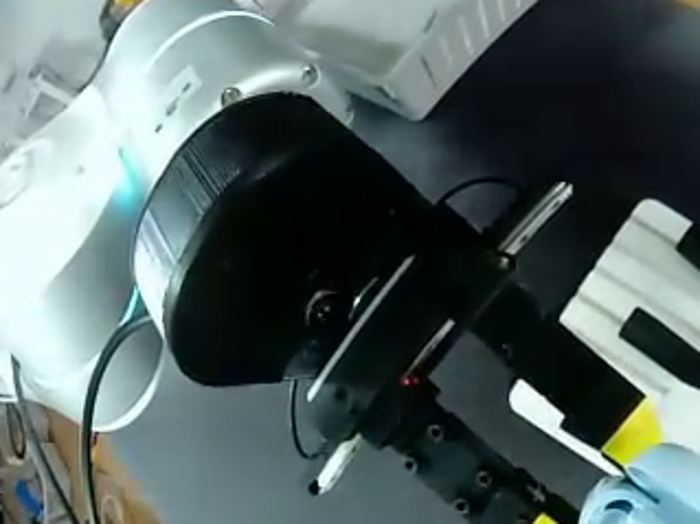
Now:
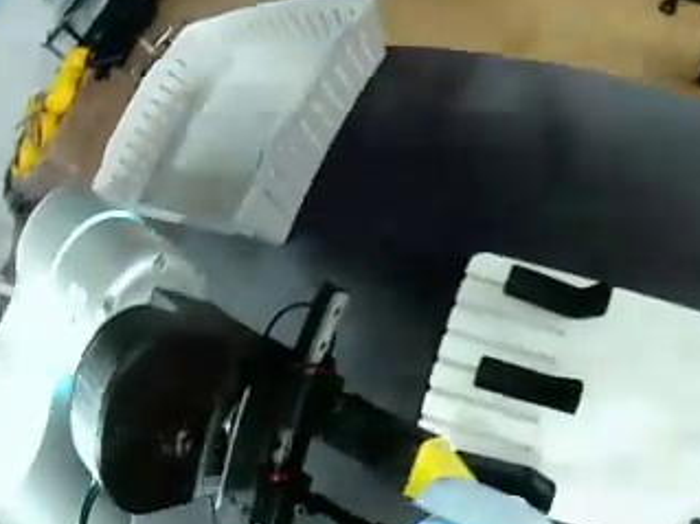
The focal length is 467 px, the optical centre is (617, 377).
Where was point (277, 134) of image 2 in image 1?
[457, 4]
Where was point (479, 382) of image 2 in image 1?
[623, 334]
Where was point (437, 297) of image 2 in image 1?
[592, 230]
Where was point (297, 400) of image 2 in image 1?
[487, 295]
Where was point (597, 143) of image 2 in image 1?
out of view
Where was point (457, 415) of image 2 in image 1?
hidden
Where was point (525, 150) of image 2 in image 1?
out of view
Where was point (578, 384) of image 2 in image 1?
out of view
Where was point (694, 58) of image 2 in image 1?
out of view
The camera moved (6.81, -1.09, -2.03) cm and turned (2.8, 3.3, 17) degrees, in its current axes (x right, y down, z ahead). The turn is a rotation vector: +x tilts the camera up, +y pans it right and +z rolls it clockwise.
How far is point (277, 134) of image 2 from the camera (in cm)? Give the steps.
Match in image 1: (457, 4)
Lens distortion: too large to triangulate
Depth ≈ 23.5 cm
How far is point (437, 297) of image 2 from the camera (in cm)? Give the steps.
Match in image 1: (592, 230)
Lens distortion: too large to triangulate
Depth ≈ 30.9 cm
